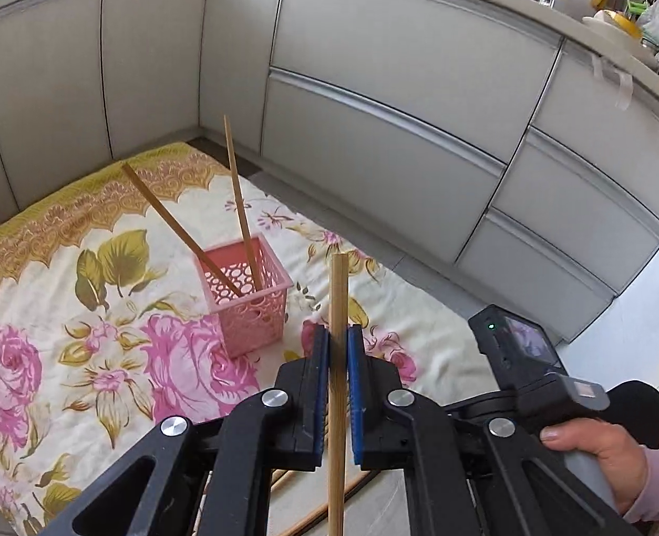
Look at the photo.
The distance from the camera to the pink perforated basket at x=248, y=301 is 27 centimetres.
Of the wooden chopstick at x=339, y=291 and the flowered tablecloth at x=78, y=333, the one with the larger depth is the flowered tablecloth.
Relative to the camera, point x=303, y=203 sits at a depth of 107 centimetres.
The distance from the camera to point x=497, y=103 is 55 centimetres.
In terms of distance to the camera, between point x=87, y=406 and point x=391, y=174 the larger belongs to point x=391, y=174.
Straight-line distance, the wooden chopstick at x=339, y=291 to the flowered tablecloth at x=78, y=333: 36 centimetres.
